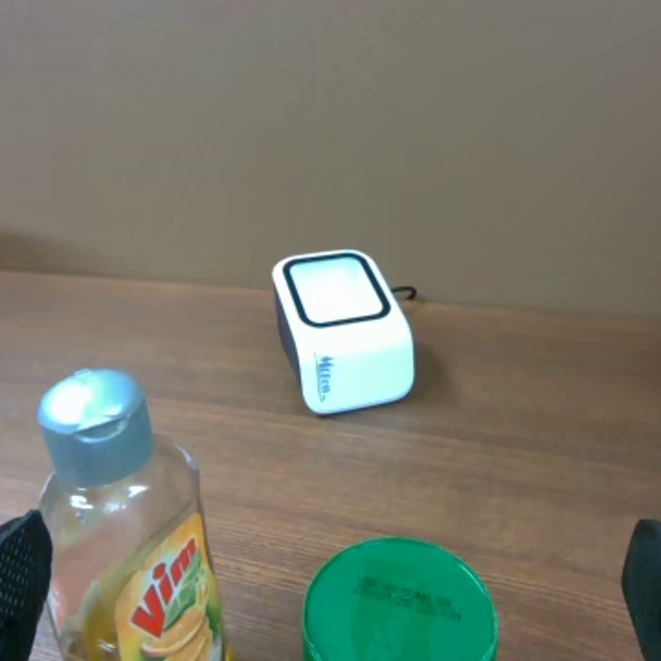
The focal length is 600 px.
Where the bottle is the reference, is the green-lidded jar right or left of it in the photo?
right

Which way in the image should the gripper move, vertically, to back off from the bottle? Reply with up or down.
up

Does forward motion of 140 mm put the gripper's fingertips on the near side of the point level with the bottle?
No.

